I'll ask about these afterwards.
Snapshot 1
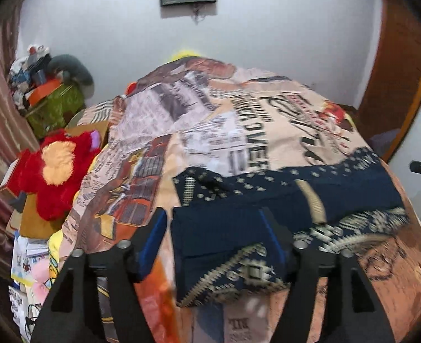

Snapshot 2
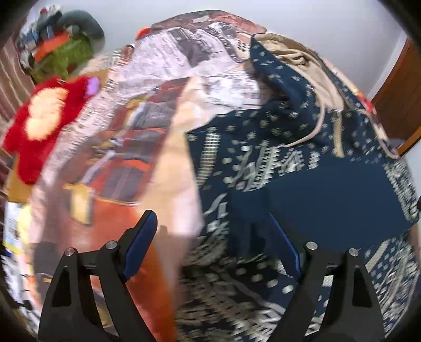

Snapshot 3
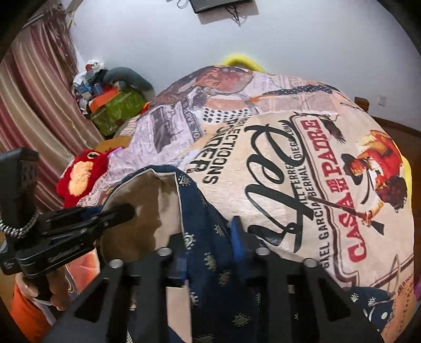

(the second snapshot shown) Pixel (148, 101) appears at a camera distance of 22.3 centimeters.
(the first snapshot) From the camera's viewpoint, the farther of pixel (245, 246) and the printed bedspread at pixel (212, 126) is the printed bedspread at pixel (212, 126).
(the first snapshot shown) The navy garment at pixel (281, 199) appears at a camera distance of 20.5 centimeters.
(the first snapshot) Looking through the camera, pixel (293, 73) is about 129.5 centimeters away.
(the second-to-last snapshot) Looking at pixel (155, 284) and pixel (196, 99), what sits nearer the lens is pixel (155, 284).
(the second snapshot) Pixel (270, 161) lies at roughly 20.1 centimeters from the camera.
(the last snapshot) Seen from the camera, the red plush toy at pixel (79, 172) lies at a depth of 45.7 centimeters.
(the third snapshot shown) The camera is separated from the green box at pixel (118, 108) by 117.9 centimeters.
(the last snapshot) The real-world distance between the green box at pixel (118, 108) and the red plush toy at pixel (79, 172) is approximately 99.6 centimeters.
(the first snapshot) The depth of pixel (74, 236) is 19.5 centimeters.
